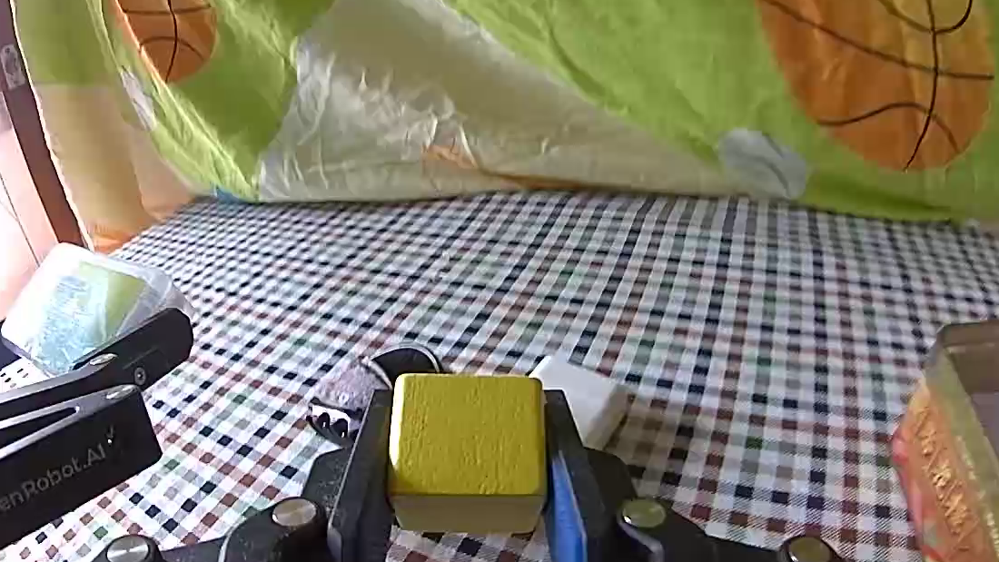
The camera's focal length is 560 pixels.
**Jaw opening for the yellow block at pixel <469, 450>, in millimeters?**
28 mm

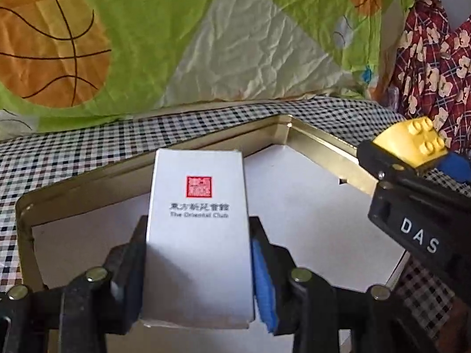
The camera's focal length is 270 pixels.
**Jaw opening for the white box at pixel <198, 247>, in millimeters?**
40 mm

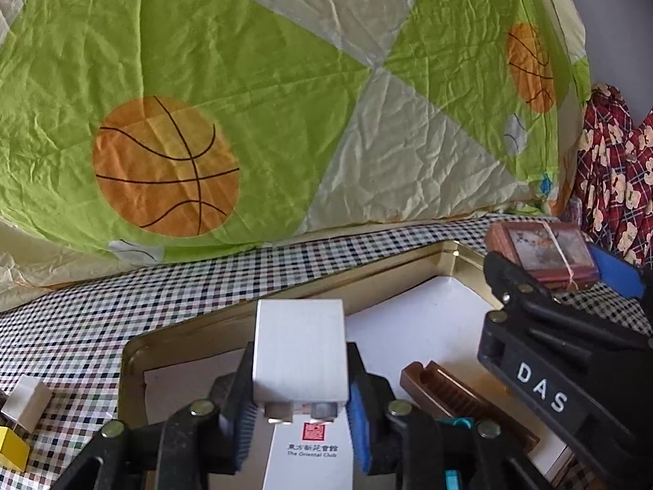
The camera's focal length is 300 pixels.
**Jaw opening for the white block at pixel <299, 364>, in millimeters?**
31 mm

